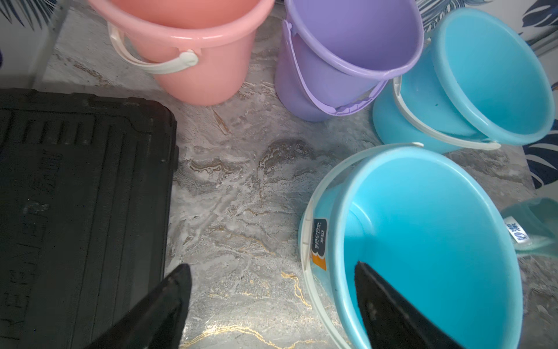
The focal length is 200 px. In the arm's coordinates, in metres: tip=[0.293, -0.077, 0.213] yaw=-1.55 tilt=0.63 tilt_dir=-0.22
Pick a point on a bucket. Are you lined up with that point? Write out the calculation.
Bucket: at (192, 38)
Spot straight below the gripper: (252, 222)
Gap right in the picture ≈ -0.066 m
Gap up in the picture ≈ 0.180 m
Picture right, in the arm's axes = (cos(yaw), sin(yaw)) = (cos(-1.55), sin(-1.55)) = (0.021, -1.000)
Picture up, in the arm's axes = (-sin(yaw), cos(yaw)) = (1.000, 0.021)
Move = gap right · picture right + gap up · picture up = -0.066 · (0.021, -1.000) + 0.180 · (1.000, 0.021) = (0.179, 0.070) m
Target = tip + move = (0.293, -0.077) + (0.179, 0.070) = (0.472, -0.007) m
Length of the move = √(0.179² + 0.070²) = 0.192 m
Lined up (within 0.02 m)? 0.192 ≥ 0.02, so no
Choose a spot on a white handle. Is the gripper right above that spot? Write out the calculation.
White handle: at (187, 60)
Spot straight below the gripper: (252, 222)
Gap right in the picture ≈ -0.075 m
Gap up in the picture ≈ 0.168 m
Picture right, in the arm's axes = (cos(yaw), sin(yaw)) = (cos(-1.55), sin(-1.55)) = (0.021, -1.000)
Picture up, in the arm's axes = (-sin(yaw), cos(yaw)) = (1.000, 0.021)
Move = gap right · picture right + gap up · picture up = -0.075 · (0.021, -1.000) + 0.168 · (1.000, 0.021) = (0.166, 0.079) m
Target = tip + move = (0.293, -0.077) + (0.166, 0.079) = (0.459, 0.002) m
Length of the move = √(0.166² + 0.079²) = 0.184 m
Lined up (within 0.02 m)? 0.184 ≥ 0.02, so no
